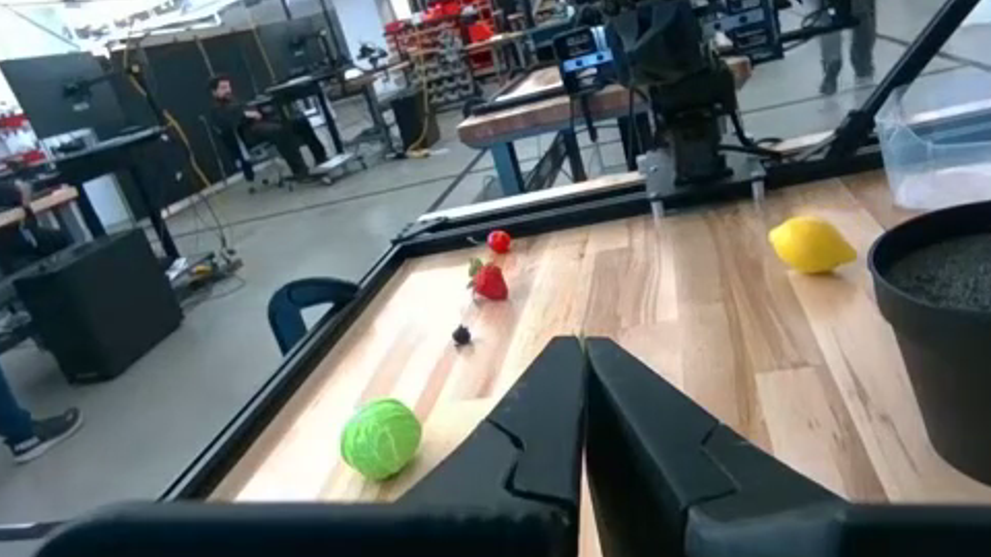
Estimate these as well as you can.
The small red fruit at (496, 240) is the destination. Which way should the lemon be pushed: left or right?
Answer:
left
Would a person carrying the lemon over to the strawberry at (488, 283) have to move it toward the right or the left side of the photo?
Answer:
left
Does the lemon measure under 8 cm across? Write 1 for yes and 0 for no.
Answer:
1
